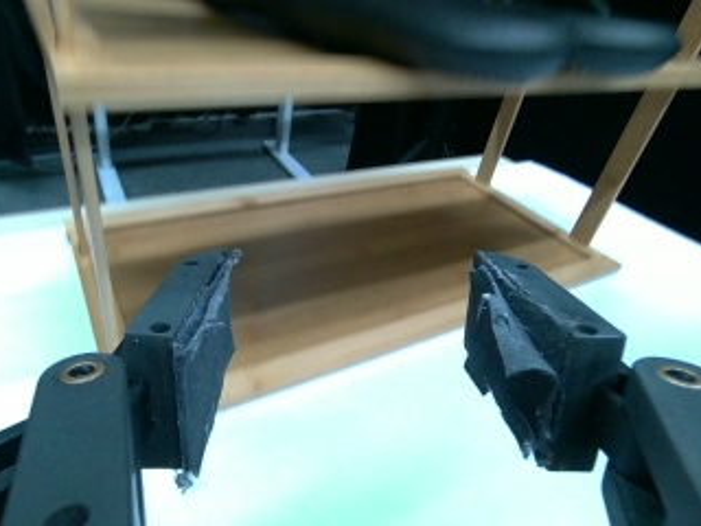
I wonder if the spot at (561, 128) is further away from the camera than the bare bottom shelf at (340, 239).
A. Yes B. No
Answer:
A
Can you measure the bare bottom shelf at (340, 239) to the spot at (432, 115)?
A. 132.7 cm B. 1049.5 cm C. 264.4 cm D. 526.7 cm
Answer:
A
Say whether the spot at (432, 147) is located less than 200 cm from the camera that shot this.
A. No B. Yes
Answer:
B
How far does the camera sit from the spot at (649, 371)?
A. 7.0 cm B. 10.0 cm
Answer:
A
Check: the spot at (432, 115) nearer than 350 cm to camera?
A. No B. Yes
Answer:
B
What's the z-distance of the spot at (84, 79) from the camera?
A. 14.3 cm B. 6.8 cm
Answer:
A
Where along the depth axis is the spot at (49, 272), counting from the camera?
A. 15.1 cm B. 10.1 cm C. 22.7 cm D. 34.0 cm
Answer:
D
